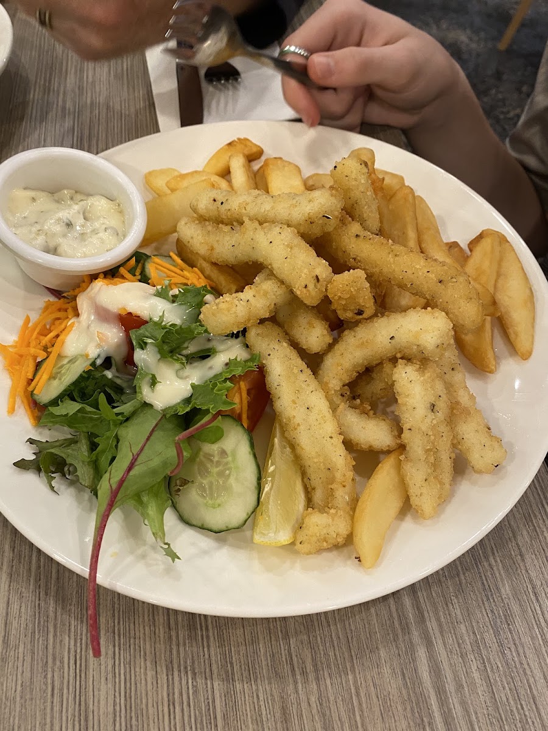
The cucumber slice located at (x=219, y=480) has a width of thirty-eight millimetres.
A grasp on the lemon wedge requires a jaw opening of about twenty-one millimetres.
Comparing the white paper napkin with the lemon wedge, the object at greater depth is the white paper napkin.
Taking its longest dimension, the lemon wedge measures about sixty millimetres.
